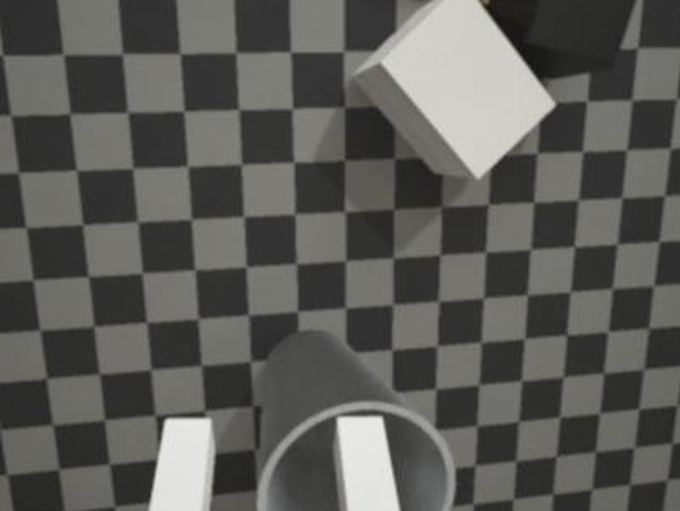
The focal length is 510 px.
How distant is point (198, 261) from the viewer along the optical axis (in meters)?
0.255

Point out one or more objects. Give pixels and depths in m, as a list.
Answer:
- cube (567, 4): 0.224 m
- cup (307, 467): 0.245 m
- block (454, 87): 0.219 m

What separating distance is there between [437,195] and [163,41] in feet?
0.518

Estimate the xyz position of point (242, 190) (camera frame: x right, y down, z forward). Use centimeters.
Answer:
(-5.0, -3.3, 25.3)

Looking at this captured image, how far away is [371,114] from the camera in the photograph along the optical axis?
0.853ft

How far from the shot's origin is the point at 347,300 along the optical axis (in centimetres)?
27.9

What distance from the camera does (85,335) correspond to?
250 mm

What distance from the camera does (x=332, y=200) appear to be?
0.265 m

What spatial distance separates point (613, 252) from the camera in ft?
1.021

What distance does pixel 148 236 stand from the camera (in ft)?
0.809

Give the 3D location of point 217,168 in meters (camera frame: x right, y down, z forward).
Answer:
(-0.062, -0.044, 0.248)

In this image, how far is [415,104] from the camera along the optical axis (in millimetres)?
217
